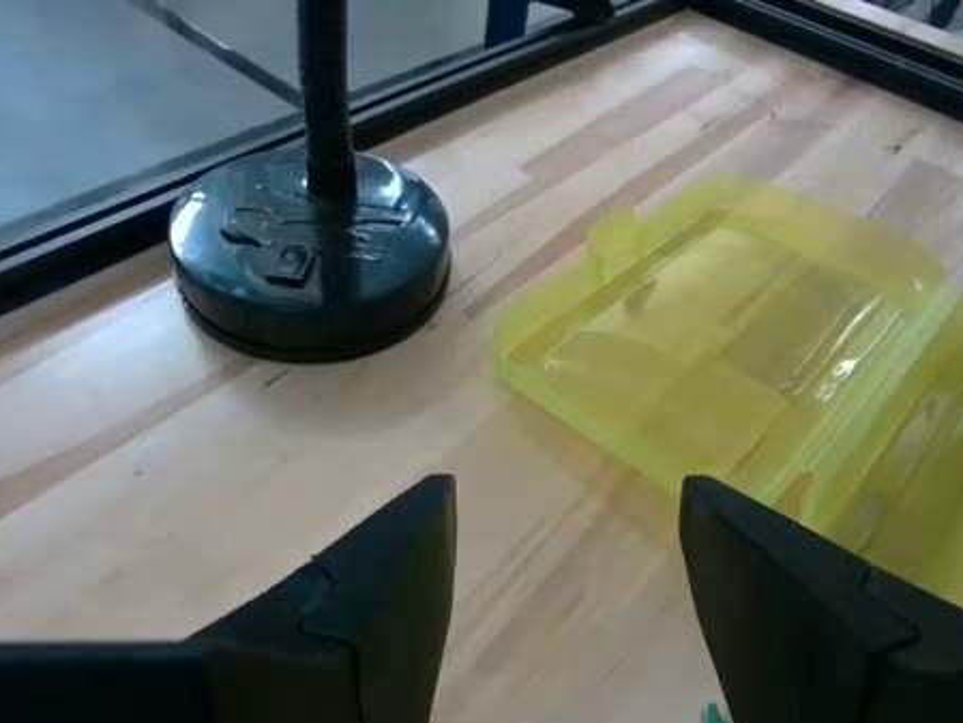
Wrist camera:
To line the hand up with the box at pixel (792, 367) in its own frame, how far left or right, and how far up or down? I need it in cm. Right 12.1cm / down 4.6cm.
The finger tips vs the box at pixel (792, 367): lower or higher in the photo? Lower.
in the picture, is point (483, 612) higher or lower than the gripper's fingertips Lower.
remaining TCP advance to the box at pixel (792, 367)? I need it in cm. 21.9cm.
